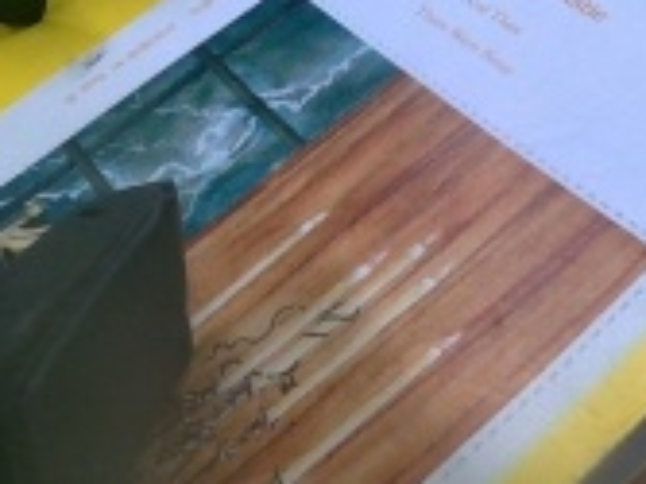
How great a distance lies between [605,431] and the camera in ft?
0.250

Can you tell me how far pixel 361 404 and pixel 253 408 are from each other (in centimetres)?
1.2

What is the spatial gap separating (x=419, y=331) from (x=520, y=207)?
19 millimetres

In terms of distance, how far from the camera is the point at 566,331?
93 millimetres

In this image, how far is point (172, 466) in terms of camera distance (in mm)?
89

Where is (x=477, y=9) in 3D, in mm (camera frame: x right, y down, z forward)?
(21, -31, 110)

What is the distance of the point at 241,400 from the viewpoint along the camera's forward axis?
0.090 metres

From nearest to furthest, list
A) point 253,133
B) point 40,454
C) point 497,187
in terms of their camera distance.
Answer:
point 40,454 < point 497,187 < point 253,133

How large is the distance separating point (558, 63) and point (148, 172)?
56 millimetres

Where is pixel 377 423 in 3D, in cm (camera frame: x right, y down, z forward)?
(0.6, 1.8, 8.7)

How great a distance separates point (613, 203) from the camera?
0.099 meters

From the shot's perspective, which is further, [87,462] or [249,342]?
[249,342]

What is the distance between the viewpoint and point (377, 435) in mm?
84

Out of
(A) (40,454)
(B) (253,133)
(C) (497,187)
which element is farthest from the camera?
(B) (253,133)

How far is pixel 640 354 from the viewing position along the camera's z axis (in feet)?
0.262

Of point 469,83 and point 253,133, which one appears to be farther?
point 253,133

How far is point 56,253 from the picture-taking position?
8.0cm

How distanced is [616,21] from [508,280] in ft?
0.115

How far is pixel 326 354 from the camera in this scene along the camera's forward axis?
3.97 inches

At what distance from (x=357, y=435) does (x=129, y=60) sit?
8.0 cm

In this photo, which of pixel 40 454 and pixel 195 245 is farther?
pixel 195 245

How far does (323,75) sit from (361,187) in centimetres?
2.2

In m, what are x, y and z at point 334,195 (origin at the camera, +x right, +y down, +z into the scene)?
(0.002, -0.006, 0.103)
